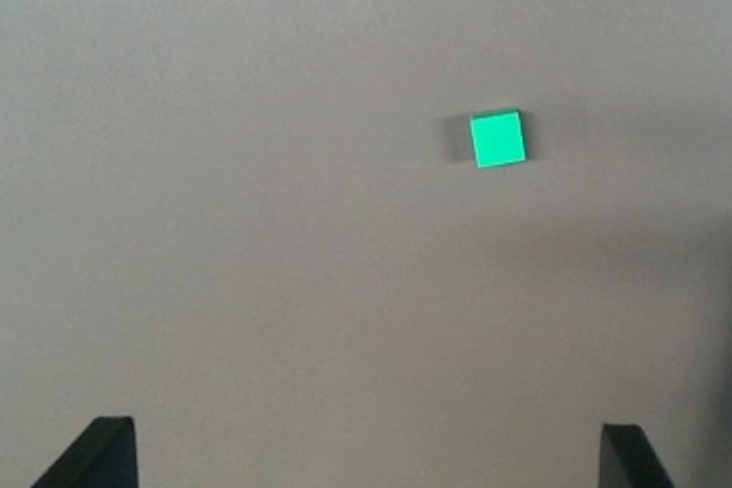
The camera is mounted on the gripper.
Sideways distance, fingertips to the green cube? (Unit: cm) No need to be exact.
7 cm right
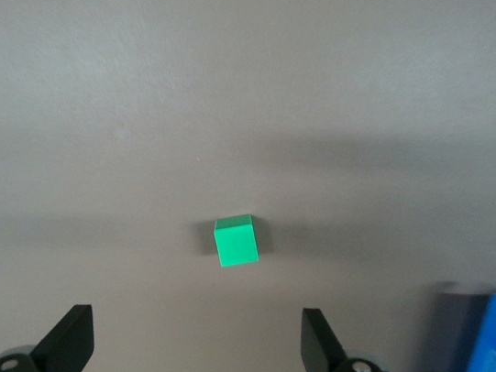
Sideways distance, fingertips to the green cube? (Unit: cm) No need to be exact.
2 cm right
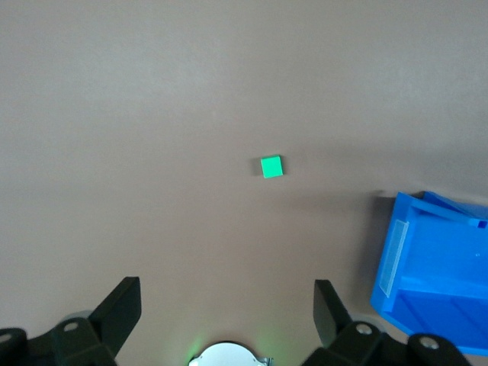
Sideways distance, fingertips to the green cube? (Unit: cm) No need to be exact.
5 cm right
